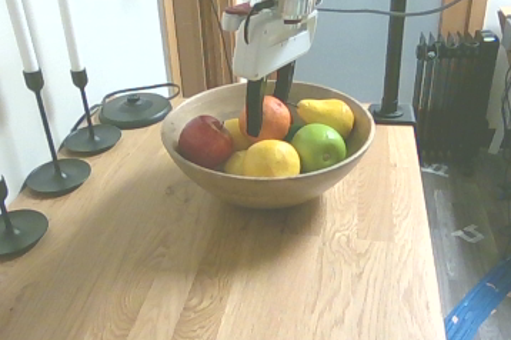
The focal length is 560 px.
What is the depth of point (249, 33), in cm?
69.7
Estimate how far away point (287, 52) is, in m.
0.790
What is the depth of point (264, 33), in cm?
70.3
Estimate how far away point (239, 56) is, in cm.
71.5
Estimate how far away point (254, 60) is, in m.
0.706
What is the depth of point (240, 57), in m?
0.714
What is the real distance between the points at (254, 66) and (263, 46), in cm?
2.8
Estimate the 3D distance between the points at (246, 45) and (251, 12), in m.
0.041
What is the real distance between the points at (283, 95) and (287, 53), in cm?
8.6
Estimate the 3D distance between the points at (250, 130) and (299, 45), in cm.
14.6
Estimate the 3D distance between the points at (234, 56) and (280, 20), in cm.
8.1
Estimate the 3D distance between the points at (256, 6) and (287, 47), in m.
0.109
